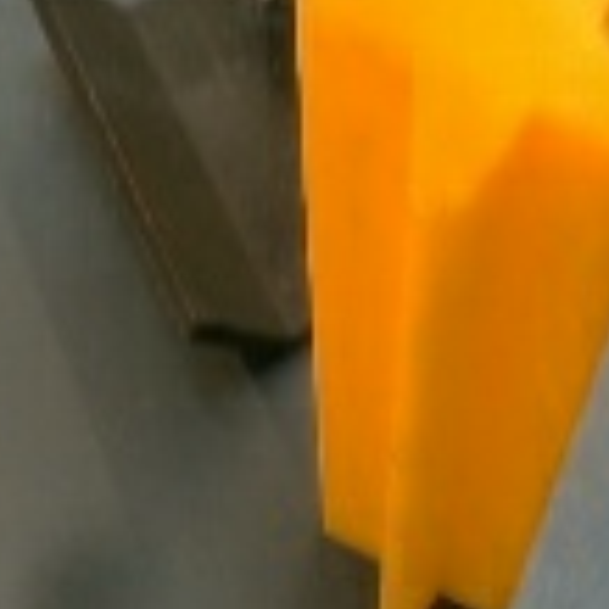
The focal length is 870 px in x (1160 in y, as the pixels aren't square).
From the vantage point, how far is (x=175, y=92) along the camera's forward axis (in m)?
0.298

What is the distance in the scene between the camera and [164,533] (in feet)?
0.803

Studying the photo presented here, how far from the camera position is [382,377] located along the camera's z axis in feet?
0.556

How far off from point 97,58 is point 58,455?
0.089 metres

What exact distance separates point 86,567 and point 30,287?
0.071 meters

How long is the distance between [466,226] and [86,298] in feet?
0.614

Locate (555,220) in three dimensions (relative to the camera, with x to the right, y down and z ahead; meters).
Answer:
(0.034, -0.009, 0.115)

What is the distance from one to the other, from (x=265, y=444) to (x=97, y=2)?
127 mm

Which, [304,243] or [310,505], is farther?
[304,243]

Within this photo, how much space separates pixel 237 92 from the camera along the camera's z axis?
0.297 meters

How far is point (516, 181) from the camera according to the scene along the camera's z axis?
0.368ft

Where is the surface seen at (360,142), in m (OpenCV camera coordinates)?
(0.008, -0.018, 0.127)

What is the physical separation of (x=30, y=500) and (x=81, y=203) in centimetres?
7.5

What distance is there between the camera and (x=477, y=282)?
0.402 feet

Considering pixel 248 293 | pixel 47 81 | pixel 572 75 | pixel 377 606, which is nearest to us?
pixel 572 75

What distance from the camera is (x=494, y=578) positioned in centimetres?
20.7

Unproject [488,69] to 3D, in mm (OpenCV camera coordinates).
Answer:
(24, -23, 109)

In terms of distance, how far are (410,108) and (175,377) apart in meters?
0.159

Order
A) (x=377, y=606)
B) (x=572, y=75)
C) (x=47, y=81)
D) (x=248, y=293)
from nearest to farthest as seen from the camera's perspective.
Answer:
(x=572, y=75)
(x=377, y=606)
(x=248, y=293)
(x=47, y=81)

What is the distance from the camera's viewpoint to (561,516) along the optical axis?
24.0 centimetres

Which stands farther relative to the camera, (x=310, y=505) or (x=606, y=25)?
(x=310, y=505)

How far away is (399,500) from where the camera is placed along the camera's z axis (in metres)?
0.167

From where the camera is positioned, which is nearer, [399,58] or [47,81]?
[399,58]
